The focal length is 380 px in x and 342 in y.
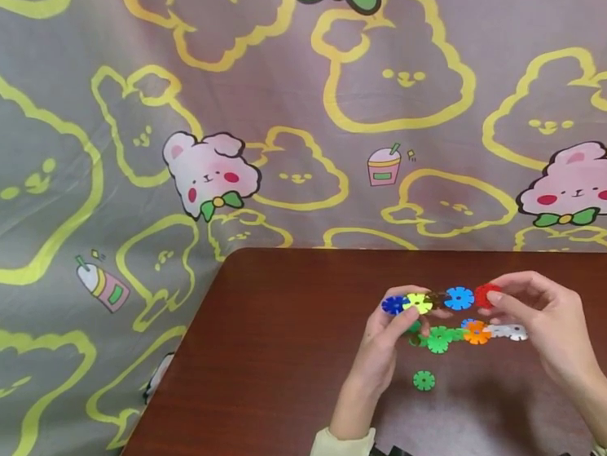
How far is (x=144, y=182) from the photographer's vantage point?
580 mm

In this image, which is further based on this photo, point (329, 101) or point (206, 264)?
point (206, 264)

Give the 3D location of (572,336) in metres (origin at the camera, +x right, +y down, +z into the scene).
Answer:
(0.245, 0.110, 0.313)

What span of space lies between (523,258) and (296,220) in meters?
0.461

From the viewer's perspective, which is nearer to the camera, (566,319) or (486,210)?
(566,319)

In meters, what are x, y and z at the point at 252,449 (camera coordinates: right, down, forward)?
(-0.072, 0.347, 0.542)

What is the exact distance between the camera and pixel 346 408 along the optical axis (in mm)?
408

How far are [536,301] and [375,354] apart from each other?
0.185 meters

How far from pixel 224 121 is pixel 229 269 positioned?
35.7cm

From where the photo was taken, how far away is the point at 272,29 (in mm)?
486

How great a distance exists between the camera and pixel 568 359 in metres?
0.306

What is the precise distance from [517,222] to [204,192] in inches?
22.51

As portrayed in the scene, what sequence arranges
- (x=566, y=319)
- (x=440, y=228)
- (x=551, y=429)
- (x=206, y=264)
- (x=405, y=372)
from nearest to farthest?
(x=566, y=319) → (x=551, y=429) → (x=405, y=372) → (x=440, y=228) → (x=206, y=264)

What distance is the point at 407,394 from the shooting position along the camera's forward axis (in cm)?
54.7

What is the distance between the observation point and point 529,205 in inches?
23.37

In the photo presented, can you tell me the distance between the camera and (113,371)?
21.64 inches

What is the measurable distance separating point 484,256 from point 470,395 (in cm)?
32.2

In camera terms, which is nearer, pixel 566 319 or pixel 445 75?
pixel 566 319

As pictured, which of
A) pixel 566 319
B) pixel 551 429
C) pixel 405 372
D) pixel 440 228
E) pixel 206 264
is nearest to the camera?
pixel 566 319

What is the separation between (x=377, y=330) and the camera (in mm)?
420

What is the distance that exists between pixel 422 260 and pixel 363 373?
429mm

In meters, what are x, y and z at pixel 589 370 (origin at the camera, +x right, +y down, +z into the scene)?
(0.254, 0.141, 0.301)

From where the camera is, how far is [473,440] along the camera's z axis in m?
0.478
